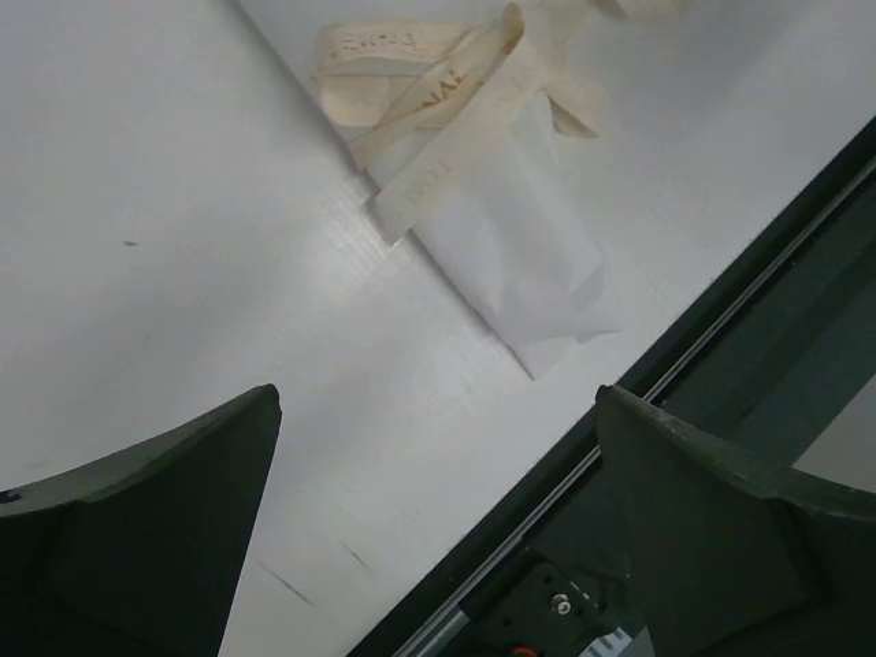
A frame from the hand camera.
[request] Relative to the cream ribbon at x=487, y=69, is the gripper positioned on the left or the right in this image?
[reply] left
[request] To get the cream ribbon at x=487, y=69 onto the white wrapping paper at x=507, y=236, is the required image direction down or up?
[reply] down
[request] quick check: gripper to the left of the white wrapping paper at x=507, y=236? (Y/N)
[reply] Y
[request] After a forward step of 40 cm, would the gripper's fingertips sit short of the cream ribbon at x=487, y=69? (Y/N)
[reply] N
